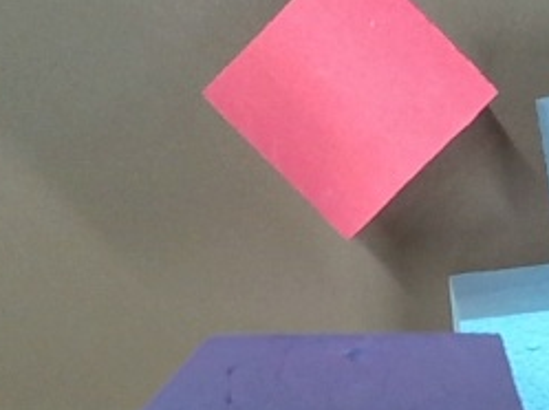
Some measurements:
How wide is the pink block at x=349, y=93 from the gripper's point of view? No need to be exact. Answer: I'd estimate 6 centimeters.
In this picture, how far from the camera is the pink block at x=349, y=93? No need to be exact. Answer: The camera is 24 centimeters from the pink block at x=349, y=93.
